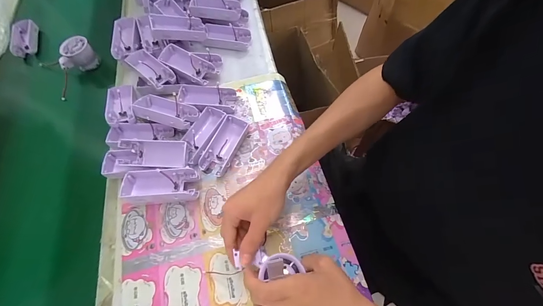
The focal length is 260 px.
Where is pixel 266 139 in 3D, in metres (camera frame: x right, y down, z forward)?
(-0.009, -0.025, 0.464)

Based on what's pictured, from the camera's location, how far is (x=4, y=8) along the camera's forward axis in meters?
0.633

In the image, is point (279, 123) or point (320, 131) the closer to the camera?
point (320, 131)

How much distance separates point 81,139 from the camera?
1.204m

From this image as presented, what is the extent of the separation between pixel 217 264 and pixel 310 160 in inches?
8.08

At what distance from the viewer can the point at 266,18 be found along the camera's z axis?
83.8 centimetres

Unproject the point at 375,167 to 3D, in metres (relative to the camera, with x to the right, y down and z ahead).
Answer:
(0.221, 0.030, 0.543)

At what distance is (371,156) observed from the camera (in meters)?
0.543

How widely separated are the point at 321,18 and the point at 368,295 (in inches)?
33.51

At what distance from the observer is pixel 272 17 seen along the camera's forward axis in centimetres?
84.1

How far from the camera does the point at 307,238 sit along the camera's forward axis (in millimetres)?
387

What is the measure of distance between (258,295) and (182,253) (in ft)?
0.507

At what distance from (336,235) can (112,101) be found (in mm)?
483

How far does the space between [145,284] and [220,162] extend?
21.1cm

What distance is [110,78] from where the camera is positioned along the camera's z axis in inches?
25.03

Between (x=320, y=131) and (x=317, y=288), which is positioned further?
(x=320, y=131)

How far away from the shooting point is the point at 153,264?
0.379 metres

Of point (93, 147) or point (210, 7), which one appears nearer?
point (210, 7)

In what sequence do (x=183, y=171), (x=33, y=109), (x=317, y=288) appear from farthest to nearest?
(x=33, y=109)
(x=183, y=171)
(x=317, y=288)

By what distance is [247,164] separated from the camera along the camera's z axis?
448 millimetres

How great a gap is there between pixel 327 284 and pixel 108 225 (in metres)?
0.354

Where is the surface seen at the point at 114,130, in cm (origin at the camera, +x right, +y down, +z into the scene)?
(-28.0, -4.0, 45.6)

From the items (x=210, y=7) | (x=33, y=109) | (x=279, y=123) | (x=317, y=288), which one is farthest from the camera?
(x=33, y=109)
